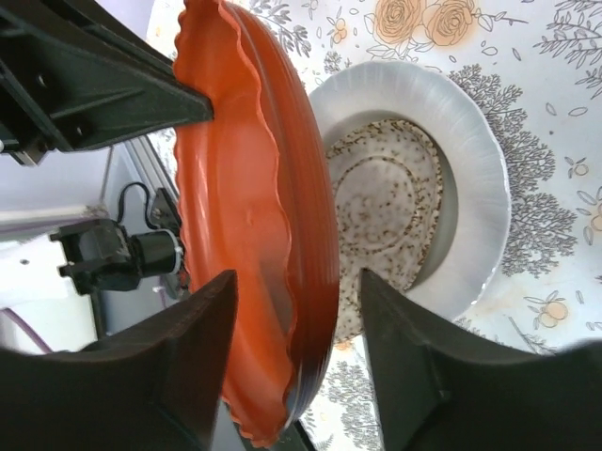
<question>Guess how far the point at (147, 323) is from the lens. Use centimetres.</question>
<answer>8.9 centimeters.</answer>
<question>Say the depth of the point at (276, 279). Use centimetres.</question>
<answer>15.7 centimeters.</answer>
<question>i need the depth for the point at (430, 213)
Use centimetres.</question>
<answer>22.1 centimeters.</answer>
<question>camera to the point at (218, 232) distance pls
Use centimetres.</question>
<answer>21.9 centimeters.</answer>
<question>Find the real distance, not the image one, between the point at (147, 323) and the point at (308, 426). Use centimetres.</question>
<answer>33.3 centimeters.</answer>
<question>How far into the scene is the point at (410, 237), counting from the camera, in centimetres?</question>
<answer>23.4 centimeters.</answer>
<question>20 centimeters — is the point at (308, 426) closer than that to the camera?</question>
<answer>No.</answer>
<question>Give me the range from the camera to the point at (286, 24). Use centimetres.</question>
<answer>32.8 centimeters.</answer>
